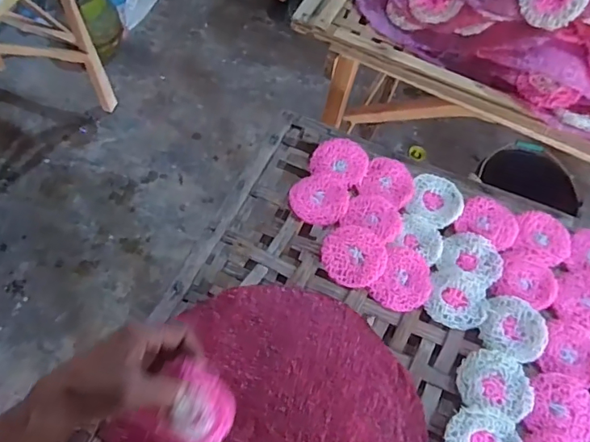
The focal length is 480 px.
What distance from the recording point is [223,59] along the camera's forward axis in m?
1.97

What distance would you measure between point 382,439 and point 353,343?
0.10m

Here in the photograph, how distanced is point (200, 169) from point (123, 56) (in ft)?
2.04

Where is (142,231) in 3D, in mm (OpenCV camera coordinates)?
(-514, 34, 1567)

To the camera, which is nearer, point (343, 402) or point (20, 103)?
point (343, 402)

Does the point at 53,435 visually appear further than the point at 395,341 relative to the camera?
No

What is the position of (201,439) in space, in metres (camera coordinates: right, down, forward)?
(-0.079, 0.182, 0.395)

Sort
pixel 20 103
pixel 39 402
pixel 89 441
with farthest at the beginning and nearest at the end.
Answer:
pixel 20 103 → pixel 89 441 → pixel 39 402

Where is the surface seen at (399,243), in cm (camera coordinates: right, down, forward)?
(12.7, 2.9, 62.2)

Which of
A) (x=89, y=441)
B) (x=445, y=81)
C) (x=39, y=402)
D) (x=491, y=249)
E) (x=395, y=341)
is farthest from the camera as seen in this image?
(x=445, y=81)

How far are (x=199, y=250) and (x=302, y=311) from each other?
0.15 m

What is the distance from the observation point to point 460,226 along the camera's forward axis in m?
0.66

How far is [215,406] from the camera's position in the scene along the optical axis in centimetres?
40.1

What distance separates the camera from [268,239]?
24.88 inches

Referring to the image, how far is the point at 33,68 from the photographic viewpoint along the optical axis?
5.952ft

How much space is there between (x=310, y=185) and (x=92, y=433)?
39.5 cm

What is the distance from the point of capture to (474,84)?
698mm

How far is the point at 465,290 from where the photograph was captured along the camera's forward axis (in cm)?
60.8

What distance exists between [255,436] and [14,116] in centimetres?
167.3

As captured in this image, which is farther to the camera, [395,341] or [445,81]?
[445,81]

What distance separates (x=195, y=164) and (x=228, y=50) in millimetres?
585

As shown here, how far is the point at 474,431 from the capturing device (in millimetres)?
524

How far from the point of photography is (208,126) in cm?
179.5
